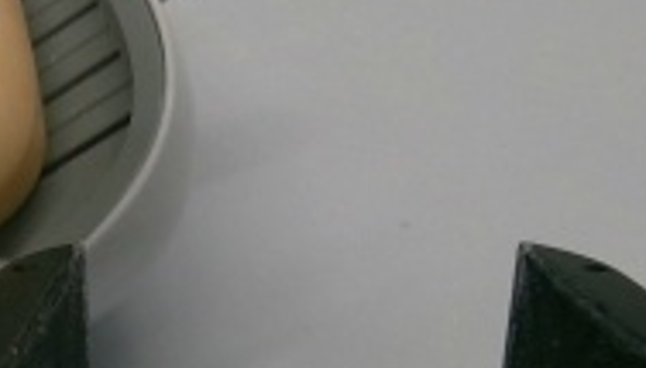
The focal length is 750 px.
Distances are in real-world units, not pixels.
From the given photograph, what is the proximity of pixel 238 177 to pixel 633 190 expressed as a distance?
109 mm

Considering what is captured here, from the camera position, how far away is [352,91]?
8.90 inches

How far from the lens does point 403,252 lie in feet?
0.63

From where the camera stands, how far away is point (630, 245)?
20.6 centimetres

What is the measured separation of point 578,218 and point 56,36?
5.56 inches

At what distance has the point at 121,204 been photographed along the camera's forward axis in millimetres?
130

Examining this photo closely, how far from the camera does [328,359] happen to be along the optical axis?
0.559ft

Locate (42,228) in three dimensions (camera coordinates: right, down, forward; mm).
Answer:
(-54, 8, 137)

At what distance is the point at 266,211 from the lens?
193 millimetres

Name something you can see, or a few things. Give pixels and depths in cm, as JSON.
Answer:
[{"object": "grey soap dish", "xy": [135, 170], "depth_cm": 13.5}]

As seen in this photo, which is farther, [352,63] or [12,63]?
[352,63]

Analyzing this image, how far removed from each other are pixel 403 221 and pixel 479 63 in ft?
0.23

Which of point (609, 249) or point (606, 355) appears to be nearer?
point (606, 355)

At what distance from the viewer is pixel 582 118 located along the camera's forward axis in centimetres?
23.4

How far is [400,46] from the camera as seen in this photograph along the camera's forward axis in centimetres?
24.1

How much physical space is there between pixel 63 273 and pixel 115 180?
0.161 feet

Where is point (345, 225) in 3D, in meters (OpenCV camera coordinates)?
(0.005, 0.011, 0.195)

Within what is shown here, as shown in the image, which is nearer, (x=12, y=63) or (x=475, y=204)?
(x=12, y=63)
